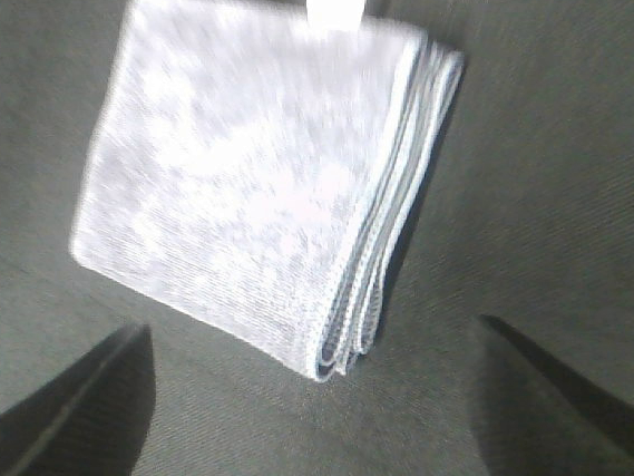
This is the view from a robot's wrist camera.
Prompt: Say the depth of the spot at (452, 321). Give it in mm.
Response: roughly 239 mm

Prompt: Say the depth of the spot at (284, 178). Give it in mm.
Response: roughly 244 mm

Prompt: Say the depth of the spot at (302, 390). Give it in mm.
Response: roughly 269 mm

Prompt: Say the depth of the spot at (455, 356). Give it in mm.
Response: roughly 240 mm

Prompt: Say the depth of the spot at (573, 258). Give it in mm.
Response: roughly 220 mm

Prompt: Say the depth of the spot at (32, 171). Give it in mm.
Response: roughly 326 mm

